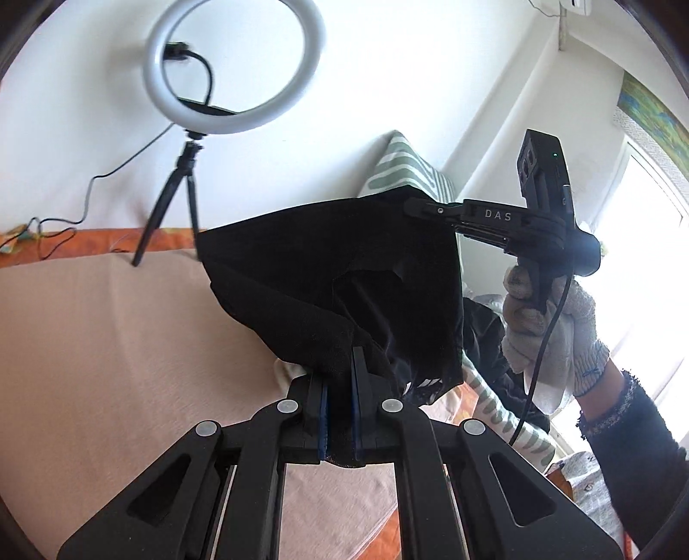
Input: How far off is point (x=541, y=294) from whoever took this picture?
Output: 16.2 centimeters
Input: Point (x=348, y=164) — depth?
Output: 68.0 centimeters
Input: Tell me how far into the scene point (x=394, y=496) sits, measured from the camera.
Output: 23.5 centimeters
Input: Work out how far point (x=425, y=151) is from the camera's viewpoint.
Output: 87.5 centimeters
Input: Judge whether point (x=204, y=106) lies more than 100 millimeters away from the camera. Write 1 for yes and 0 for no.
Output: 1
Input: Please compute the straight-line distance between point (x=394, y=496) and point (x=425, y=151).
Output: 102.6 centimeters
